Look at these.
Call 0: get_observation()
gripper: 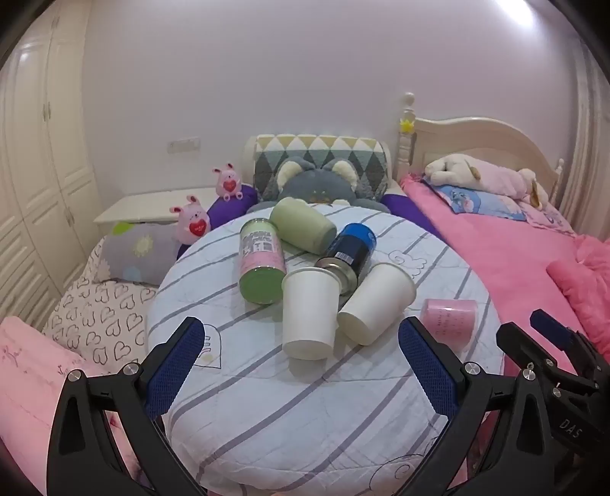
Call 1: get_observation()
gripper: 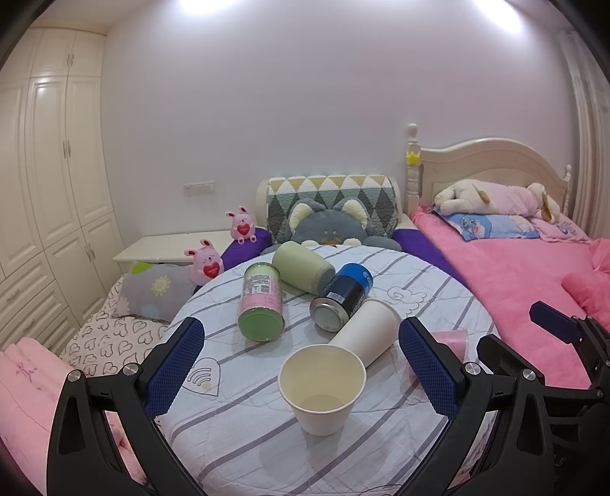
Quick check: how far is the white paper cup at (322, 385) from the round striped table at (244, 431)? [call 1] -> The distance is about 10.1cm.
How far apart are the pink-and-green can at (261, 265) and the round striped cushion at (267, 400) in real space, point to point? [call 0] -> About 15.6cm apart.
